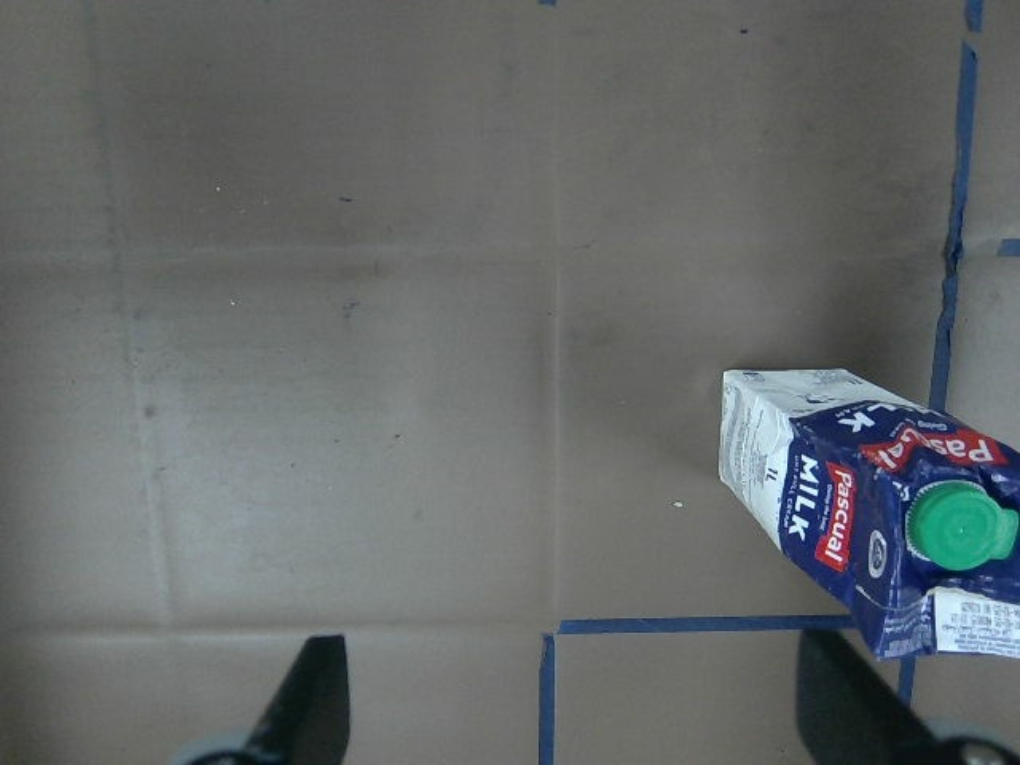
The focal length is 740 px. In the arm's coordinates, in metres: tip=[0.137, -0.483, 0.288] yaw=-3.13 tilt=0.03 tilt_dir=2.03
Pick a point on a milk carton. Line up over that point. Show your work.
Milk carton: at (869, 502)
Spot straight below the gripper: (530, 416)
Gap right in the picture ≈ 0.125 m
Gap up in the picture ≈ -0.007 m
Picture right, in the arm's axes = (cos(yaw), sin(yaw)) = (cos(-3.13), sin(-3.13)) = (-1.000, -0.012)
Picture up, in the arm's axes = (-sin(yaw), cos(yaw)) = (0.012, -1.000)
Move = gap right × picture right + gap up × picture up = 0.125 × (-1.000, -0.012) + (-0.007) × (0.012, -1.000) = (-0.125, 0.005) m
New position = tip + move = (0.137, -0.483) + (-0.125, 0.005) = (0.012, -0.478) m
Distance to move = √((-0.125)² + 0.005²) = 0.125 m
Lined up before moving (within 0.02 m)? 0.125 ≥ 0.02, so no
